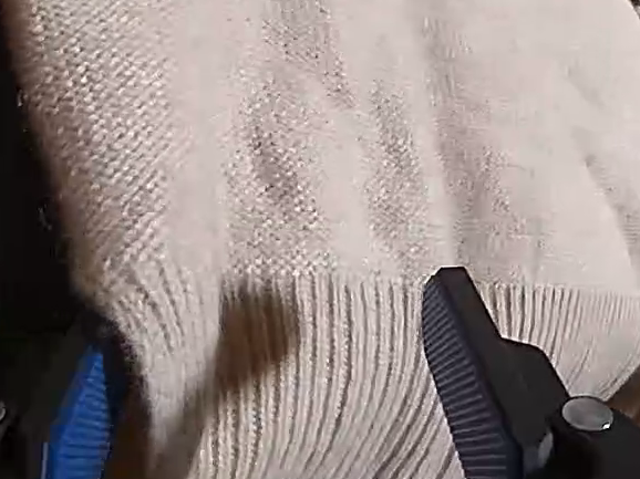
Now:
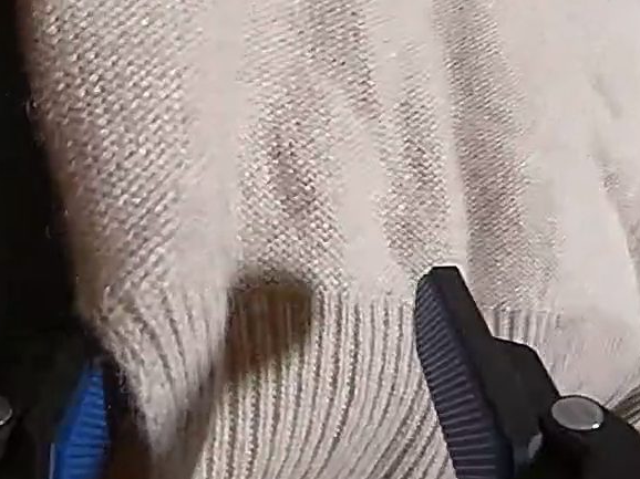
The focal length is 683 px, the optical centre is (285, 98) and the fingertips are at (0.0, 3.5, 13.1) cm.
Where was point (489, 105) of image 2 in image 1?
[466, 94]
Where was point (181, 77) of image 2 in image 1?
[162, 68]
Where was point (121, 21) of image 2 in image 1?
[102, 19]
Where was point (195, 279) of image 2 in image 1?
[187, 256]
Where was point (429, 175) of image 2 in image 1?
[405, 160]
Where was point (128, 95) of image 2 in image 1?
[114, 84]
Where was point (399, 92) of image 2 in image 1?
[370, 83]
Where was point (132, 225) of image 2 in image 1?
[126, 201]
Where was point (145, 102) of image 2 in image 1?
[130, 89]
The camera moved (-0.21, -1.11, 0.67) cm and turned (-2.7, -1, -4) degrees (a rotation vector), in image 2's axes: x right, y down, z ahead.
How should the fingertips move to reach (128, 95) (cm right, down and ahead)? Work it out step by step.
In image 1: (114, 84)
Lens distortion: small
With the camera's turn undone = (114, 84) rotated by (2.7, 1, 4) degrees = (129, 40)
Disparity in y = 40 - 95 = -55 px
Pixels from centre = 40 - 98 = -58 px
Depth = (focal length * move down - pixels from centre * move ahead) / disparity = (683 * (-1.11) - (-58) * 0.67) / (-55) = (-758.13 - (-38.86)) / (-55) = -719.27 / (-55) = 13.1 cm
Right of the camera = (x - centre x) * depth / focal length = (128 - 285) * 13.1 / 683 = -3.0 cm
Down from the camera = (y - centre y) * depth / focal length = (95 - 98) * 13.1 / 683 = -0.1 cm
From the fingertips = (right, down, depth) - fingertips = (-3.0, -0.1, 13.1) - (0.0, 3.5, 13.1) = (-3.0, -3.6, 0.0) cm
Between the fingers? no
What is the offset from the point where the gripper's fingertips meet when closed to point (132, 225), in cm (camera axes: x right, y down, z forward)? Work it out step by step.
In image 1: (126, 201)
Lens distortion: small
With the camera's turn undone = (126, 201) rotated by (2.7, 1, 4) degrees = (134, 157)
Disparity in y = 157 - 225 = -68 px
Pixels from centre = 157 - 98 = 59 px
Depth = (focal length * move down - pixels from centre * move ahead) / disparity = (683 * (-1.11) - 59 * 0.67) / (-68) = (-758.13 - 39.53) / (-68) = -797.66 / (-68) = 11.7 cm
Right of the camera = (x - centre x) * depth / focal length = (132 - 285) * 11.7 / 683 = -2.6 cm
Down from the camera = (y - centre y) * depth / focal length = (225 - 98) * 11.7 / 683 = 2.2 cm
From the fingertips = (right, down, depth) - fingertips = (-2.6, 2.2, 11.7) - (0.0, 3.5, 13.1) = (-2.6, -1.3, -1.4) cm
Between the fingers? maybe
